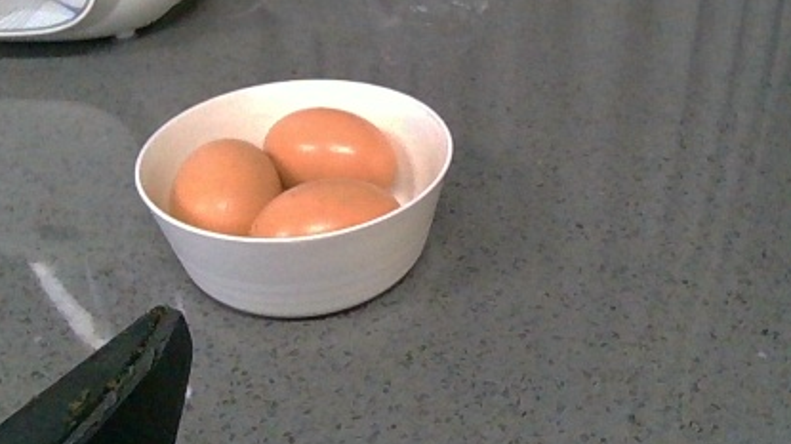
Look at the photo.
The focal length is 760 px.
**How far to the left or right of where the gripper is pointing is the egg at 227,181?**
81 mm left.

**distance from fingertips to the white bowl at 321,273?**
Approximately 161 mm.

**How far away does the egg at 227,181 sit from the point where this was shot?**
Approximately 281 mm.

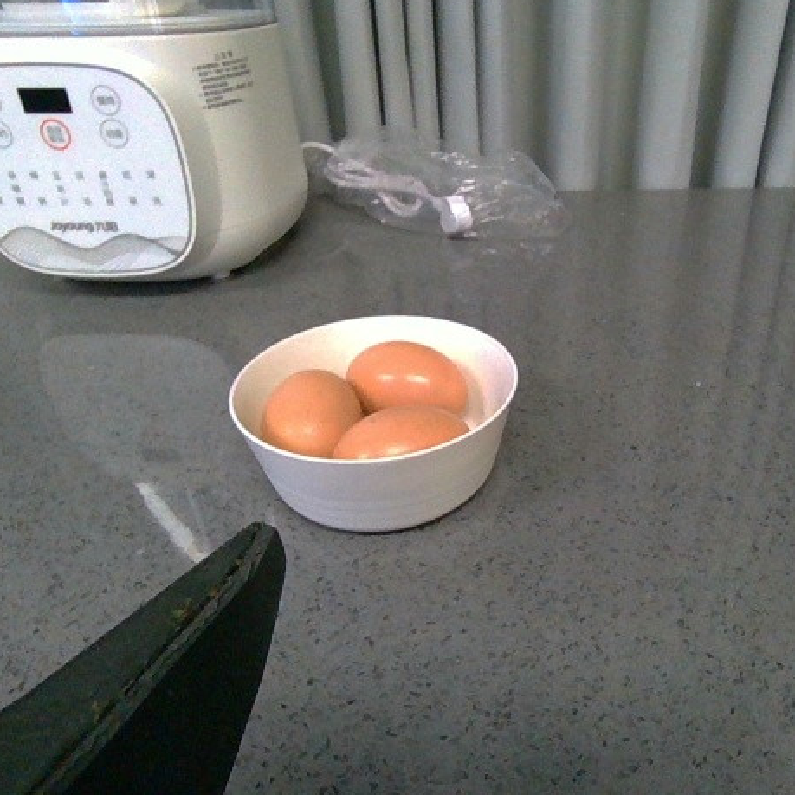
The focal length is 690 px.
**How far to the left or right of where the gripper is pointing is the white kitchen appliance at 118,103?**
233 mm left.

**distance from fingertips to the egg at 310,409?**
Approximately 199 mm.

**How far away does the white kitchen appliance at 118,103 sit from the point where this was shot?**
Approximately 407 mm.

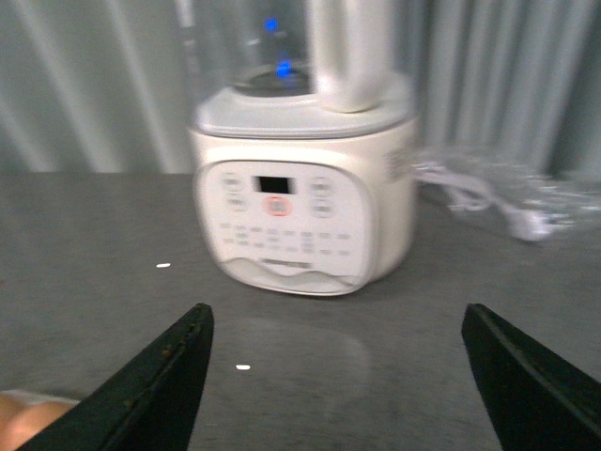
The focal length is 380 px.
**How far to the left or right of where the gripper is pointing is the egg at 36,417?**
174 mm left.

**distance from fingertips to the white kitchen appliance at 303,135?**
Approximately 187 mm.

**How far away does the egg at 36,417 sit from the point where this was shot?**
Approximately 232 mm.

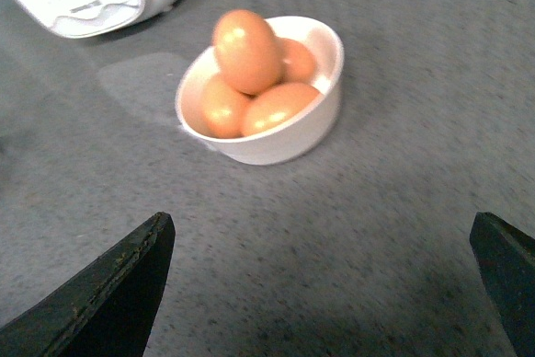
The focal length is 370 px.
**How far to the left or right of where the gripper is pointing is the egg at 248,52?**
30 mm left.

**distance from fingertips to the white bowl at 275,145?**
Approximately 124 mm.

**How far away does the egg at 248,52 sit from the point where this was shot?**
Approximately 221 mm.

